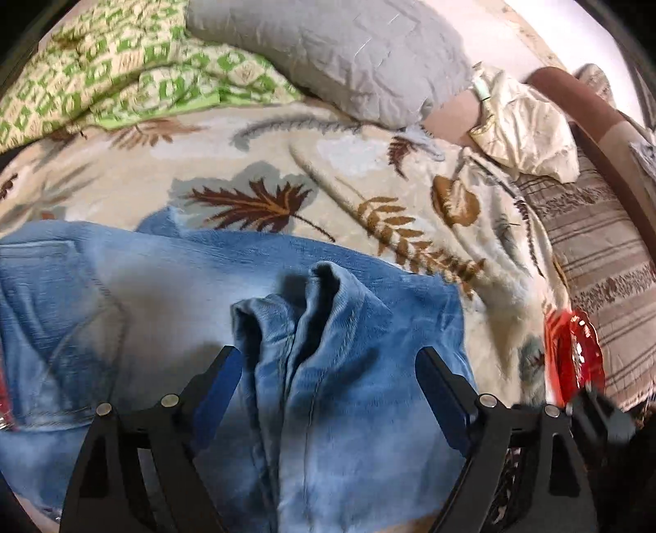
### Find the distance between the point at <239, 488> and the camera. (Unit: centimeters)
9.5 centimeters from the camera.

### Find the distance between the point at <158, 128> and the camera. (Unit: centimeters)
22.6 centimeters from the camera.

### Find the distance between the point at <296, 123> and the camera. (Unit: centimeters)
30.8 centimeters from the camera.

